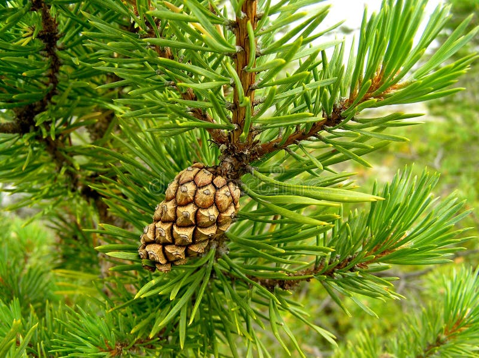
<question>Can you tell how far the brown branch at (188, 92) is from the camera?</question>
<answer>about 7.4 inches</answer>
<question>Is the pine cone at (188, 217) set back farther from the camera than the spot at (62, 152)? (Y/N)</question>
<answer>N</answer>
<question>What's the depth to the spot at (193, 183)?</question>
<answer>about 7.1 inches</answer>
<question>how far apart the brown branch at (188, 92) and the pine cone at (188, 217)</question>
<answer>about 1.8 inches</answer>
<question>Report the depth value at the spot at (407, 259).</question>
<answer>about 7.5 inches</answer>
<question>Distance between the spot at (236, 149) and the spot at (193, 183) please</question>
<answer>about 0.8 inches</answer>
